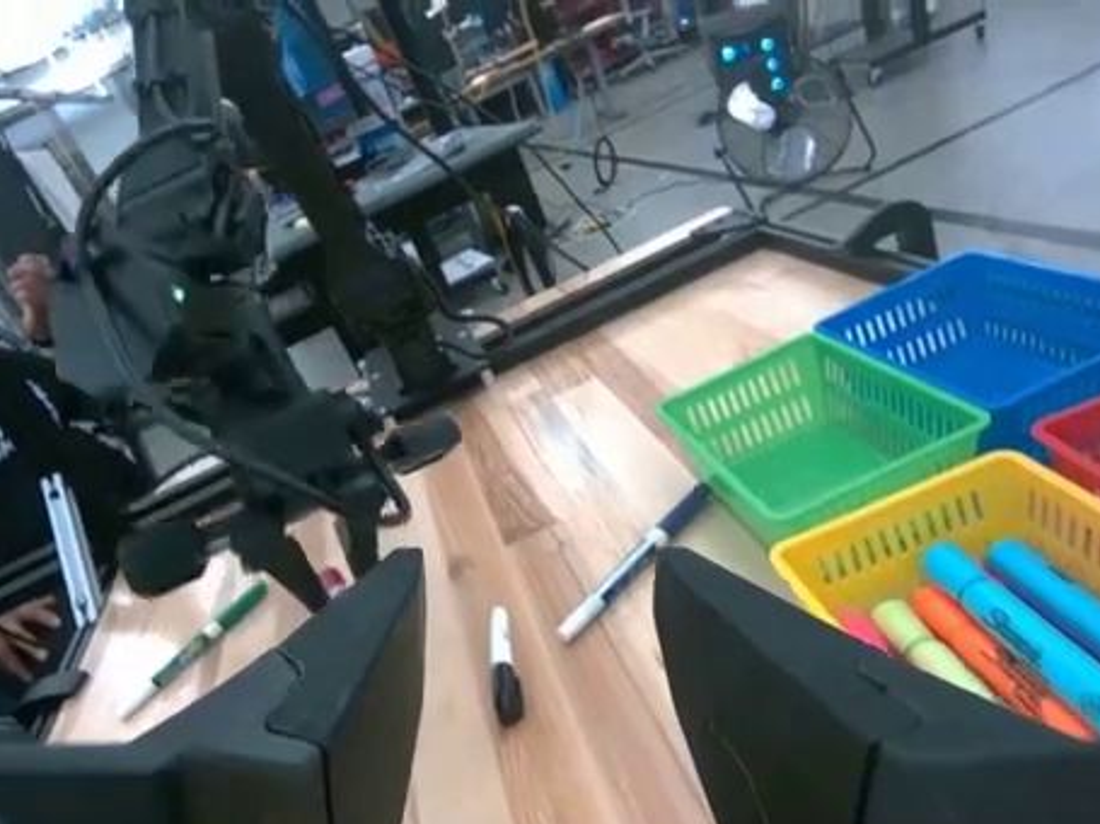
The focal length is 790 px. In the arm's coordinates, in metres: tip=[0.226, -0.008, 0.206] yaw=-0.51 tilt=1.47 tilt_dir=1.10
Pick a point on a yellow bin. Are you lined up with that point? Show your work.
Yellow bin: at (1002, 496)
Spot straight below the gripper: below the picture
Error right in the picture: about 0.167 m
Error up in the picture: about 0.199 m
Picture right, in the arm's axes = (cos(yaw), sin(yaw)) = (cos(-0.51), sin(-0.51)) = (0.873, -0.488)
Picture up, in the arm's axes = (-sin(yaw), cos(yaw)) = (0.488, 0.873)
Move = error right * picture right + error up * picture up = 0.167 * (0.873, -0.488) + 0.199 * (0.488, 0.873) = (0.243, 0.092) m
Target = tip + move = (0.226, -0.008) + (0.243, 0.092) = (0.469, 0.084) m
Distance to move = sqrt(0.243^2 + 0.092^2) = 0.260 m
Lined up (within 0.02 m)? 0.260 >= 0.02, so no
